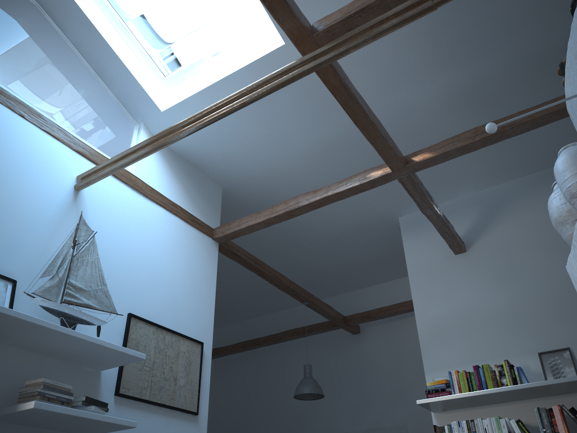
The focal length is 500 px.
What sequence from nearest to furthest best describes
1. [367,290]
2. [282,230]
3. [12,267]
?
[12,267], [282,230], [367,290]

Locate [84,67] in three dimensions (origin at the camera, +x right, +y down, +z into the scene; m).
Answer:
(-1.89, -1.38, 4.64)

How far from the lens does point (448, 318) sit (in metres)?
5.52

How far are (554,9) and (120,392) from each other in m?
4.49

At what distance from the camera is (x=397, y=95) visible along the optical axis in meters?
4.69

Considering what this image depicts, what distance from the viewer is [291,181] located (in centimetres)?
579

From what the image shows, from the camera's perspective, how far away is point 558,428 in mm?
4213

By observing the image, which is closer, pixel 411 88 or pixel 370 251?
pixel 411 88

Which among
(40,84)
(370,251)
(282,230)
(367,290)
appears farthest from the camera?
(367,290)

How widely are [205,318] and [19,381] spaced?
194 centimetres

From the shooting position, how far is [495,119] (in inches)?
196

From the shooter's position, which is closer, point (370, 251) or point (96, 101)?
point (96, 101)

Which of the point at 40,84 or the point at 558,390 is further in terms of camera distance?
the point at 558,390

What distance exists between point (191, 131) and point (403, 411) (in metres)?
5.40

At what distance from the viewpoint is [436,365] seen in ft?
17.6

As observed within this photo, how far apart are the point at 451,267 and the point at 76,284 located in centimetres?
407

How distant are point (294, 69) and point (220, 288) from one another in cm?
560

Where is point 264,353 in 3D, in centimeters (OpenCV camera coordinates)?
(-42, 241, 880)

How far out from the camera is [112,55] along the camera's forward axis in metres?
4.60

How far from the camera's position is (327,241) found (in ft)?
22.9

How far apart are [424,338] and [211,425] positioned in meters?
4.84

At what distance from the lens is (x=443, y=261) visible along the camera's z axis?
19.3 feet

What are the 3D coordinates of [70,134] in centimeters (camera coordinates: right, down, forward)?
(-181, -68, 413)
